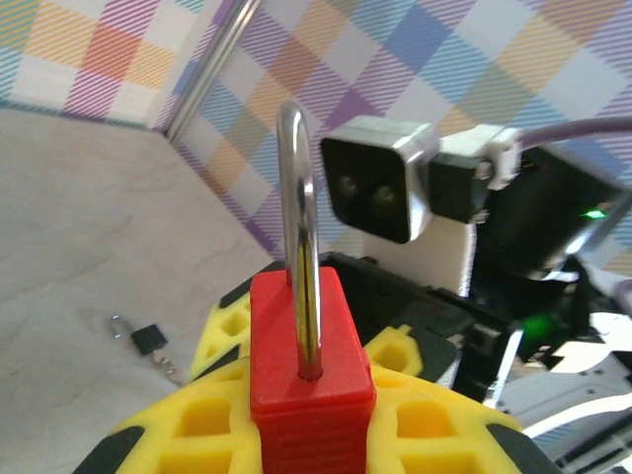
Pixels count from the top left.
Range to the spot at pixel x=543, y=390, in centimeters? 40.3 centimeters.
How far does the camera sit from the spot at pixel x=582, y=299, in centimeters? 23.0 centimeters.
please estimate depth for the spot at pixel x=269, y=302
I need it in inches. 3.3 inches.
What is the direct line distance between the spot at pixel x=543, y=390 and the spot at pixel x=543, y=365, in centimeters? 20.8 centimeters.
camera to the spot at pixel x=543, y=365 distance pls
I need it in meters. 0.239 meters.
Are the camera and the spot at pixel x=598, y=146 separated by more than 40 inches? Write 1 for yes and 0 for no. 0
